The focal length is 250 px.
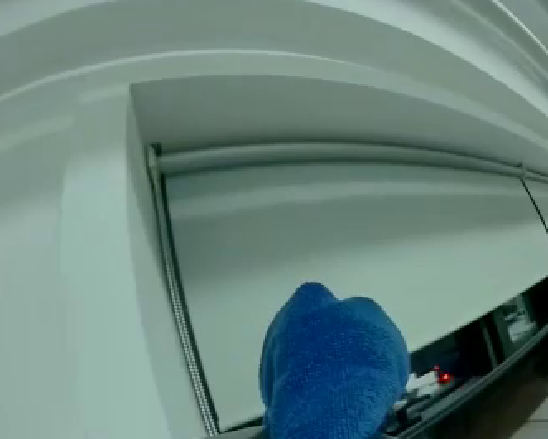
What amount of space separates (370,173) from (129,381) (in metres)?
0.782

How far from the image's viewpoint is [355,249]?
601 millimetres

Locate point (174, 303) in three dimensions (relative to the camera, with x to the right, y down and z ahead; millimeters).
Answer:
(-193, 152, 445)

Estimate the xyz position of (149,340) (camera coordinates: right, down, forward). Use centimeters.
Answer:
(-14.3, 12.6, 24.3)

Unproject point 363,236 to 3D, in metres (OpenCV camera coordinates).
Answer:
(0.229, 0.036, 0.627)

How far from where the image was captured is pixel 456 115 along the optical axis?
2.466 feet

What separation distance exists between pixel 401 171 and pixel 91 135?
0.835 metres

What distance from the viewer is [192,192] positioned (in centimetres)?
60.2

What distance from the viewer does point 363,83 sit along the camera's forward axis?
2.026 feet

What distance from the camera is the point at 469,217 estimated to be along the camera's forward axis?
79.3 centimetres

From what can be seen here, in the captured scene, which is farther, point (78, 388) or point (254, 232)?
point (254, 232)

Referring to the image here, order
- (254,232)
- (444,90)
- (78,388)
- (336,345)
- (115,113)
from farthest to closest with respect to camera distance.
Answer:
1. (444,90)
2. (254,232)
3. (115,113)
4. (78,388)
5. (336,345)

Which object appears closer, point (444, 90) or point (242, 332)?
point (242, 332)

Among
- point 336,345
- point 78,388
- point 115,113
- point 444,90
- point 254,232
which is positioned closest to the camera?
point 336,345

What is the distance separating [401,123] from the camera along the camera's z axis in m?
0.755

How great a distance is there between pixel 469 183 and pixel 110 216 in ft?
3.937

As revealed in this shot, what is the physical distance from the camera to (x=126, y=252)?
0.916ft

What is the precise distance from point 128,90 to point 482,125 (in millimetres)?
1113

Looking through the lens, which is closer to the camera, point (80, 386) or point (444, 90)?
point (80, 386)

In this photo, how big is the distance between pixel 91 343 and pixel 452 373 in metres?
0.998

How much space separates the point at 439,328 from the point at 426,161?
0.629m

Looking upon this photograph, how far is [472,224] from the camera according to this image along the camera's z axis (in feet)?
2.559

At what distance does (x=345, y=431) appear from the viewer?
0.060m
